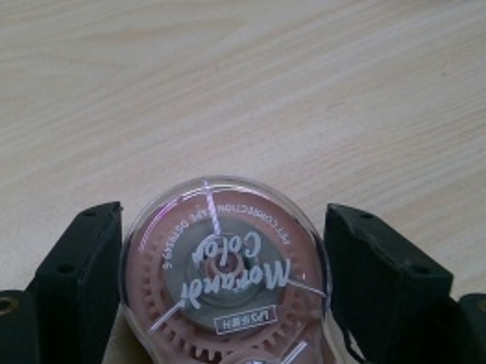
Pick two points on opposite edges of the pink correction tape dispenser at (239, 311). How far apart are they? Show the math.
Physical size ~ 4.1 cm
Opposite edges: (135, 330), (328, 296)
Apparent size = sqrt((328 - 135)**2 + (330 - 296)**2) = 196 px
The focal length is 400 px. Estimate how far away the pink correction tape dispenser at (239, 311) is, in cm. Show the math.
Depth = focal length * physical size / apparent size = 400 * 4.1 / 196 = 8.4 cm
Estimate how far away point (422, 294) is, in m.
0.07
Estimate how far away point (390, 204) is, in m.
0.13
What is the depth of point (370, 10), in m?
0.18
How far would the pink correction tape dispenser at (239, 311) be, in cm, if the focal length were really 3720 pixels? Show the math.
Depth = focal length * physical size / apparent size = 3720 * 4.1 / 196 = 77.8 cm
